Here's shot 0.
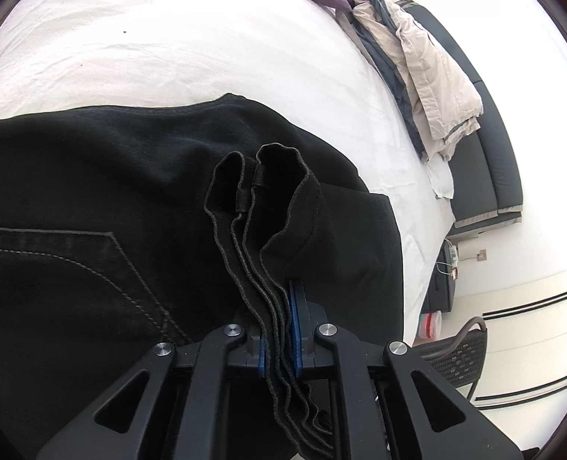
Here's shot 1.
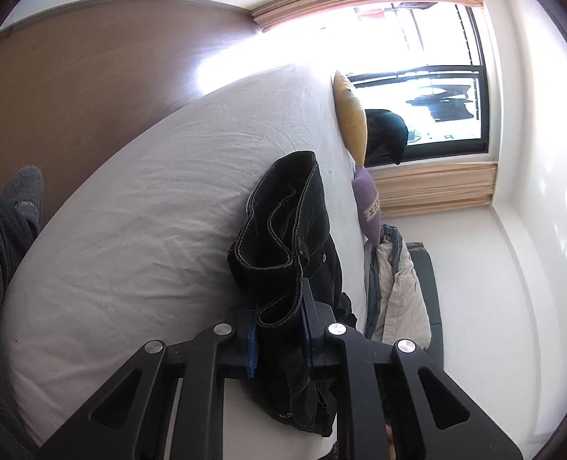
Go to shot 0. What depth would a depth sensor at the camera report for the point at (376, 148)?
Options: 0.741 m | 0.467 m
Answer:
0.467 m
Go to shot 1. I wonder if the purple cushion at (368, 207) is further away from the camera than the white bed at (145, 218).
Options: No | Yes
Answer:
Yes
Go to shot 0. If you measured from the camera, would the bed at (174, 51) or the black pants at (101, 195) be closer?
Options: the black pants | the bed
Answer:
the black pants
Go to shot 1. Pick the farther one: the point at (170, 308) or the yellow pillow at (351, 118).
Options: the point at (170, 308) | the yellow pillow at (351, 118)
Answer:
the yellow pillow at (351, 118)
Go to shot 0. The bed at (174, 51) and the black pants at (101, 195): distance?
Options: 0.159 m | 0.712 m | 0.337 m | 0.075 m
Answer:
0.159 m
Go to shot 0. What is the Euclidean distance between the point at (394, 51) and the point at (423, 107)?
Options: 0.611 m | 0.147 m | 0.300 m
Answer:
0.300 m
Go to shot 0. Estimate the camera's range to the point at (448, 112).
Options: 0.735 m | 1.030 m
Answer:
0.735 m
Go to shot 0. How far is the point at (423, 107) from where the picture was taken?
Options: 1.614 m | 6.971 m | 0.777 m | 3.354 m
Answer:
0.777 m
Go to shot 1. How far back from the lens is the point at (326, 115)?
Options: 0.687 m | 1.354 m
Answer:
0.687 m
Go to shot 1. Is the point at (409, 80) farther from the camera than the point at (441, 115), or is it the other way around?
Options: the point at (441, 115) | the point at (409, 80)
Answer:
the point at (441, 115)
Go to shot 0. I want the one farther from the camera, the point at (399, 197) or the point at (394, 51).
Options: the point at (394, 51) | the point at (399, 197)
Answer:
the point at (394, 51)
